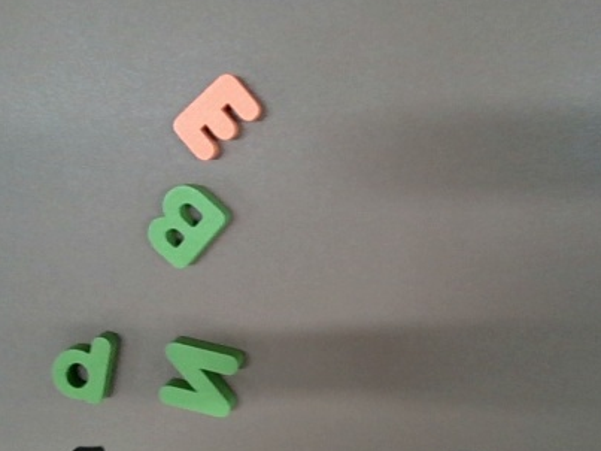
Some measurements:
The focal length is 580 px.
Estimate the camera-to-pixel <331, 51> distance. I'd estimate 9.0 inches.
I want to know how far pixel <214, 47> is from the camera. The camera is 9.2 inches from pixel <214, 47>.
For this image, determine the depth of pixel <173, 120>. I'd estimate 9.4 inches.
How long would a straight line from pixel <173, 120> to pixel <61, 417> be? I'd say 5.8 inches.
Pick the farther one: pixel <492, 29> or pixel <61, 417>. Pixel <61, 417> is further away.
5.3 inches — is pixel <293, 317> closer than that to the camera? nope
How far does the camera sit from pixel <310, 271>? Maybe 9.5 inches.
